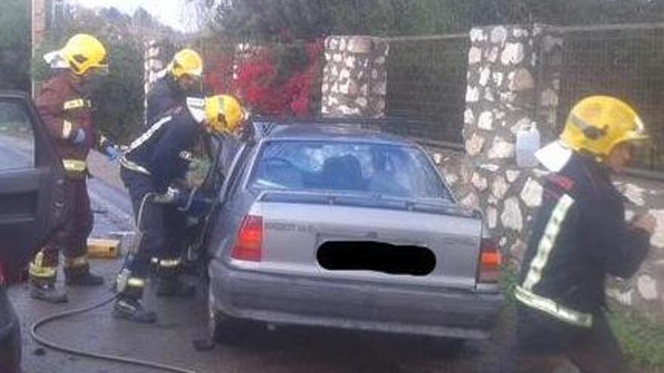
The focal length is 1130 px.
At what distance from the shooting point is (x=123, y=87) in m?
24.7

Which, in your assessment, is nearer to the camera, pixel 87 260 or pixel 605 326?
pixel 605 326

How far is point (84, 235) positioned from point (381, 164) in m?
2.77

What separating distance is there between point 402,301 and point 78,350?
84.6 inches

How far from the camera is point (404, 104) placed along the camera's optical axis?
42.3ft

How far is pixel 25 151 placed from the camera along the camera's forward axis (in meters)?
6.54

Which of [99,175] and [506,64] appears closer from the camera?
[506,64]

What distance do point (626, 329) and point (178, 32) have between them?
2395 cm

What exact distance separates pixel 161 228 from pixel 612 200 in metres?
4.19

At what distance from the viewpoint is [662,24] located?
8.01 metres

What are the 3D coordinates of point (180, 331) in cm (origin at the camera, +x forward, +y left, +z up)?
(778, 104, -100)

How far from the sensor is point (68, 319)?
7945 mm

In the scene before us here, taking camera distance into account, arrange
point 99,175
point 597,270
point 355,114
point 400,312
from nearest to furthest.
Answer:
point 597,270 < point 400,312 < point 355,114 < point 99,175

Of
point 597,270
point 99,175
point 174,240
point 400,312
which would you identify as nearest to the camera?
point 597,270

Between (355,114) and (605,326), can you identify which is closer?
(605,326)

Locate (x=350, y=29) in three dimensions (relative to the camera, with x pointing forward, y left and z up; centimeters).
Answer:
(1684, -28, 235)

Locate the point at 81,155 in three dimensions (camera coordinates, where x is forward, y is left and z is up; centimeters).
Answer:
(873, 194, 24)

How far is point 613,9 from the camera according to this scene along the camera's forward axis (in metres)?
15.4

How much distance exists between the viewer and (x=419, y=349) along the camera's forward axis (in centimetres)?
748

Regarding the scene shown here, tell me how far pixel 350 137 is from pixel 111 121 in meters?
17.8

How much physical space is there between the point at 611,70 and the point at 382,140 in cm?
228

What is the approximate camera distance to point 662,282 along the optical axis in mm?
7543

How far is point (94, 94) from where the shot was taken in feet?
77.3
